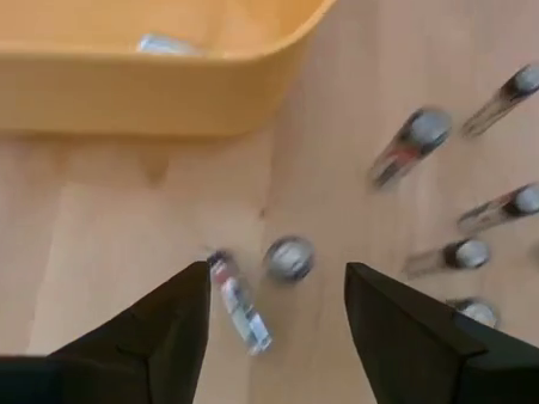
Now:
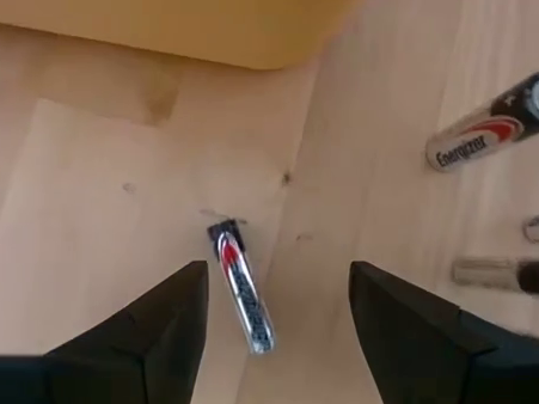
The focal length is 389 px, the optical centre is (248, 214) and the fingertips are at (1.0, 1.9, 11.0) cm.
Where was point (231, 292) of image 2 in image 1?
[227, 308]
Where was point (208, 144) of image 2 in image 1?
[197, 196]
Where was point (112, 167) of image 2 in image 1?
[126, 225]
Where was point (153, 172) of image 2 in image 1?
[157, 224]
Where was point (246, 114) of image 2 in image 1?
[224, 169]
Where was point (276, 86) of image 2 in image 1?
[245, 145]
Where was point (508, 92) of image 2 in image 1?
[402, 127]
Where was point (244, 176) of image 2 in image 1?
[228, 216]
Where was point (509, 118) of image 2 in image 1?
[410, 144]
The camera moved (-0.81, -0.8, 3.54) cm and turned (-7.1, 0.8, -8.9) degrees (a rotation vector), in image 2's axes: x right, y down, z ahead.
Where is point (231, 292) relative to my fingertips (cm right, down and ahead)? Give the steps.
In image 1: (227, 308)
Lens distortion: small
Without the rotation = (227, 308) rotated by (7.1, -0.8, 8.9) degrees = (212, 254)
Shift in y = 254 - 292 = -38 px
Pixels from centre = 254 - 214 = 40 px
Depth = (focal length · move down - pixels from centre · move ahead) / shift = (389 · (-0.8) - 40 · 3.54) / (-38) = (-311.2 - 141.6) / (-38) = -452.8 / (-38) = 11.9 cm
Right of the camera = (x - centre x) · depth / focal length = (231 - 248) · 11.9 / 389 = -0.5 cm
Down from the camera = (y - centre y) · depth / focal length = (292 - 214) · 11.9 / 389 = 2.4 cm
From the fingertips = (right, down, depth) - fingertips = (-0.5, 2.4, 11.9) - (1.0, 1.9, 11.0) = (-1.5, 0.5, 0.9) cm
Would closing now pinch that exact spot? maybe
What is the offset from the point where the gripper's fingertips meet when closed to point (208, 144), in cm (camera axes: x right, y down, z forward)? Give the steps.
In image 1: (197, 196)
Lens distortion: small
Without the rotation = (197, 196) rotated by (7.1, -0.8, 8.9) degrees = (198, 139)
Shift in x = 198 - 208 = -10 px
Pixels from centre = 198 - 248 = -50 px
Depth = (focal length · move right - pixels from centre · move ahead) / shift = (389 · (-0.81) - (-50) · 3.54) / (-10) = (-315.09 - (-177)) / (-10) = -138.09 / (-10) = 13.8 cm
Right of the camera = (x - centre x) · depth / focal length = (208 - 248) · 13.8 / 389 = -1.4 cm
Down from the camera = (y - centre y) · depth / focal length = (144 - 214) · 13.8 / 389 = -2.5 cm
From the fingertips = (right, down, depth) - fingertips = (-1.4, -2.5, 13.8) - (1.0, 1.9, 11.0) = (-2.4, -4.4, 2.8) cm
Would closing now pinch that exact spot? no
